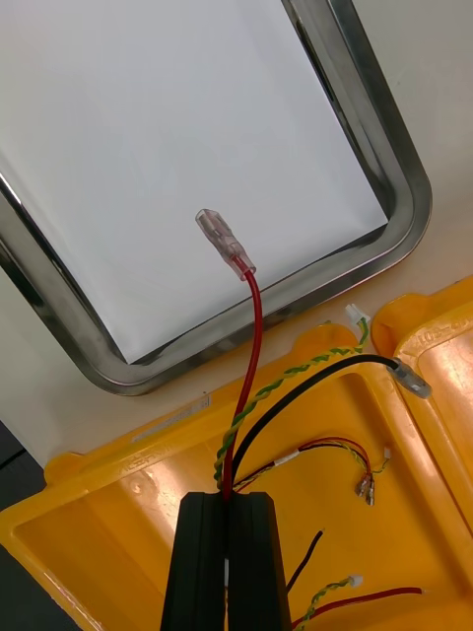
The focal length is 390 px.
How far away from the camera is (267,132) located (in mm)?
246

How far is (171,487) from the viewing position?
0.344 meters

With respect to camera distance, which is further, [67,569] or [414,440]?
[67,569]

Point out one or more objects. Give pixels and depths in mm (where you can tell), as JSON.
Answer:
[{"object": "red cable", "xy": [258, 324]}, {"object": "metal tray", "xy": [406, 198], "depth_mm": 234}]

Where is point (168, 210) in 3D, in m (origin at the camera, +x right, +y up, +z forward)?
(-0.040, 0.071, 0.265)

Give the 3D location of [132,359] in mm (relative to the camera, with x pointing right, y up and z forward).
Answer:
(-73, -34, 296)

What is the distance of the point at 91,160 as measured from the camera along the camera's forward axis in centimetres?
25.8

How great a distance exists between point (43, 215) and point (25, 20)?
0.115m

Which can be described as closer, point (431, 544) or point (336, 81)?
point (336, 81)

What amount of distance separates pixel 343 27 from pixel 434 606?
48.6 centimetres

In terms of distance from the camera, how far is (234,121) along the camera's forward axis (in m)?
0.245

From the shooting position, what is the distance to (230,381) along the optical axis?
0.310 m

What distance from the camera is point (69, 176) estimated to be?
26.2 cm

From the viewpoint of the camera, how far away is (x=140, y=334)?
0.967ft

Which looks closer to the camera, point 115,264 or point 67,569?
point 115,264

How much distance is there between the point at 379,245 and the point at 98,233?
19.0 centimetres

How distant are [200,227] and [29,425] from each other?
0.230m

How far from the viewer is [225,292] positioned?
0.280 meters
